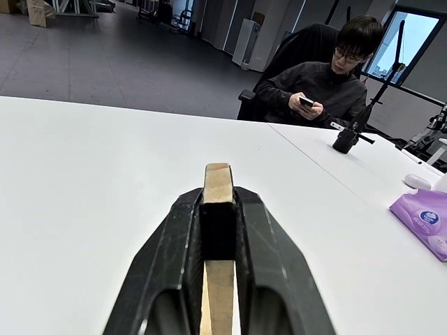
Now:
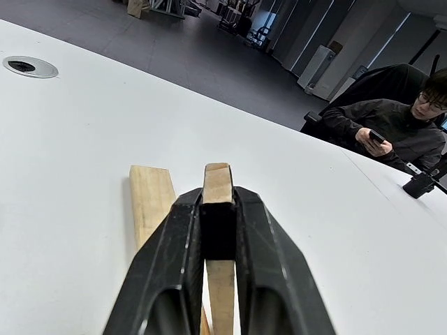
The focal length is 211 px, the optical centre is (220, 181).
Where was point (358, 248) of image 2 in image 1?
[286, 227]
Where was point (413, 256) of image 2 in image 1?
[343, 215]
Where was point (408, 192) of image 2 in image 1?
[338, 150]
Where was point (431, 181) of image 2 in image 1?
[354, 135]
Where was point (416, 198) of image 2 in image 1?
[346, 153]
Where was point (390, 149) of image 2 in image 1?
[322, 109]
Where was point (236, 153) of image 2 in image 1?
[145, 166]
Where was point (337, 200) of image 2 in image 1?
[265, 182]
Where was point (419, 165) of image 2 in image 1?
[349, 117]
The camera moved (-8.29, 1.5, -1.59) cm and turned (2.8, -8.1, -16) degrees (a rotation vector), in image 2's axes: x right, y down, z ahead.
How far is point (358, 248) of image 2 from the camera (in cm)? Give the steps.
In image 1: (286, 227)
Lens distortion: small
Without the rotation = (286, 227) rotated by (-2.8, 8.1, 16) degrees = (303, 262)
Shift in x = 303 - 358 = -55 px
Pixels from centre = 303 - 220 = 83 px
Depth = (focal length · move right - pixels from centre · move ahead) / shift = (211 · (-8.29) - 83 · (-1.59)) / (-55) = (-1749.19 - (-131.97)) / (-55) = -1617.22 / (-55) = 29.4 cm
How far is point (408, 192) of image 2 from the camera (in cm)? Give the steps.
In image 1: (338, 150)
Lens distortion: small
Without the rotation = (338, 150) rotated by (-2.8, 8.1, 16) degrees = (383, 199)
Shift in x = 383 - 408 = -25 px
Pixels from centre = 383 - 220 = 163 px
Depth = (focal length · move right - pixels from centre · move ahead) / shift = (211 · (-8.29) - 163 · (-1.59)) / (-25) = (-1749.19 - (-259.17)) / (-25) = -1490.02 / (-25) = 59.6 cm
